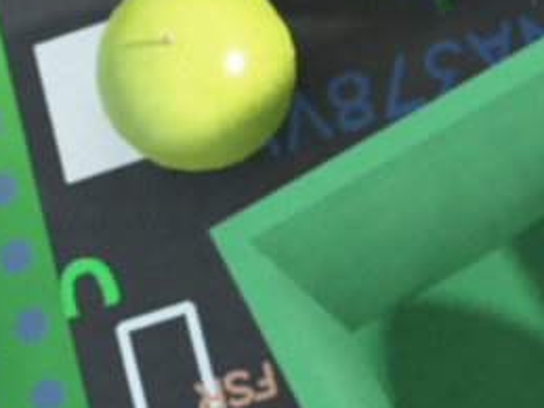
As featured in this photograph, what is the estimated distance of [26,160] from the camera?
4.847ft

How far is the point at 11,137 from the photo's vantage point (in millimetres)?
1485

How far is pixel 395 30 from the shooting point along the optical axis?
73.1 cm

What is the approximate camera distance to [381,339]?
0.702m

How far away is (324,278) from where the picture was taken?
621 millimetres

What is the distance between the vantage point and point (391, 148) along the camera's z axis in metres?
0.543

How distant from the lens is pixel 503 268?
697 mm
